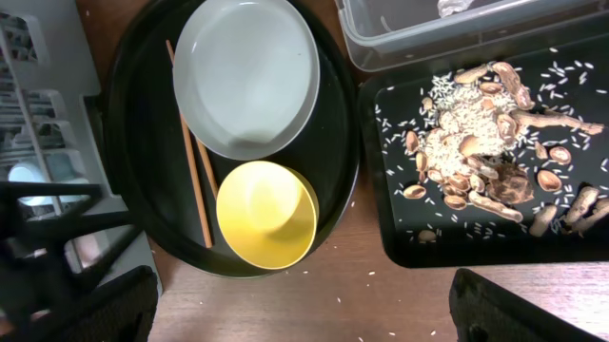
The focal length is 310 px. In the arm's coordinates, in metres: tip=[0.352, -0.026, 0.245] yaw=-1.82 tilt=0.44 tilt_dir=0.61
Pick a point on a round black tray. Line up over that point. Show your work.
Round black tray: at (143, 133)
Where the gripper would land: (381, 171)
Error right in the picture ≈ -0.329 m
Error up in the picture ≈ 0.035 m
Picture right, in the arm's axes = (cos(yaw), sin(yaw)) = (cos(-1.82), sin(-1.82)) = (-0.247, -0.969)
Picture up, in the arm's axes = (-sin(yaw), cos(yaw)) = (0.969, -0.247)
Move = error right × picture right + error up × picture up = -0.329 × (-0.247, -0.969) + 0.035 × (0.969, -0.247) = (0.115, 0.310) m
Target = tip + move = (0.352, -0.026) + (0.115, 0.310) = (0.467, 0.284) m
Length of the move = √(0.115² + 0.310²) = 0.331 m
Lined up already (within 0.02 m)? 0.331 ≥ 0.02, so no
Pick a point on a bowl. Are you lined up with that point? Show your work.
Bowl: at (267, 207)
Where the gripper would land: (381, 171)
Error right in the picture ≈ -0.133 m
Error up in the picture ≈ -0.052 m
Picture right, in the arm's axes = (cos(yaw), sin(yaw)) = (cos(-1.82), sin(-1.82)) = (-0.247, -0.969)
Picture up, in the arm's axes = (-sin(yaw), cos(yaw)) = (0.969, -0.247)
Move = error right × picture right + error up × picture up = -0.133 × (-0.247, -0.969) + (-0.052) × (0.969, -0.247) = (-0.018, 0.142) m
Target = tip + move = (0.352, -0.026) + (-0.018, 0.142) = (0.334, 0.116) m
Length of the move = √((-0.018)² + 0.142²) = 0.143 m
Lined up (within 0.02 m)? 0.143 ≥ 0.02, so no
